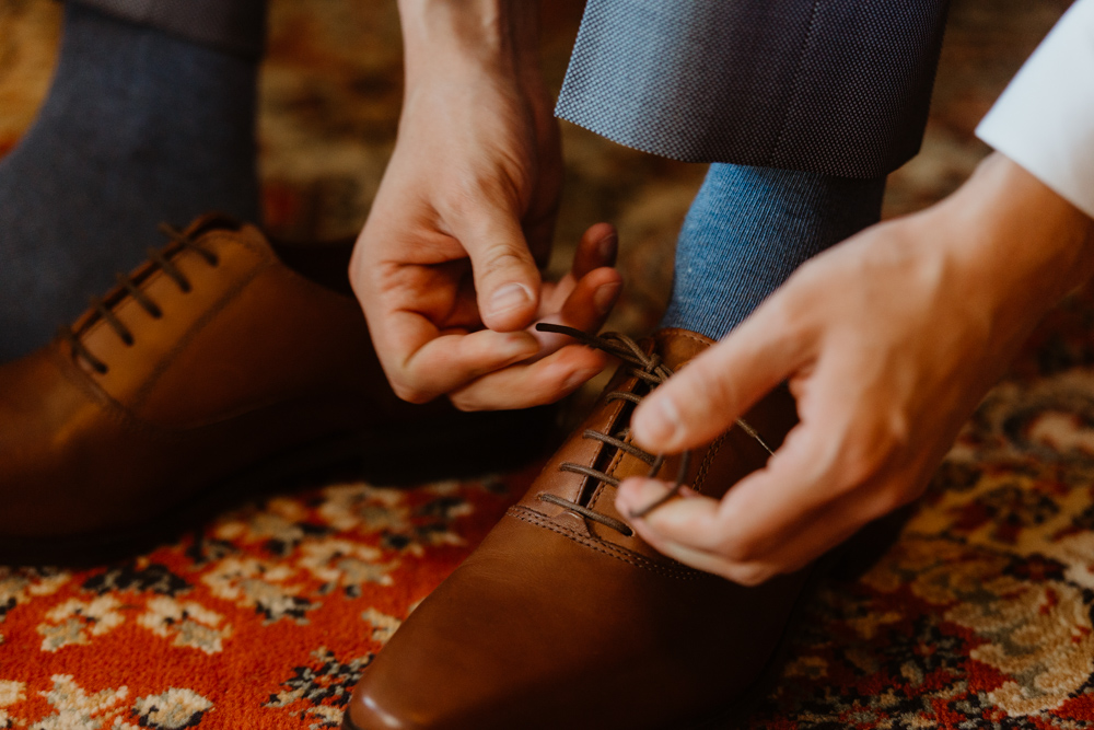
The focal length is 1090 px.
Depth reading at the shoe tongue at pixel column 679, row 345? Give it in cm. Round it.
41
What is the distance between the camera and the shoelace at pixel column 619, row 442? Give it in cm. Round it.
39
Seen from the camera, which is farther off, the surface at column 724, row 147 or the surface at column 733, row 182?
surface at column 733, row 182
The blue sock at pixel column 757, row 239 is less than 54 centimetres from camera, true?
yes
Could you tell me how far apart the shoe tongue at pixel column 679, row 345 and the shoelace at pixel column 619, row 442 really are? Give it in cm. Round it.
5
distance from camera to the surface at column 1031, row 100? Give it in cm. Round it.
31
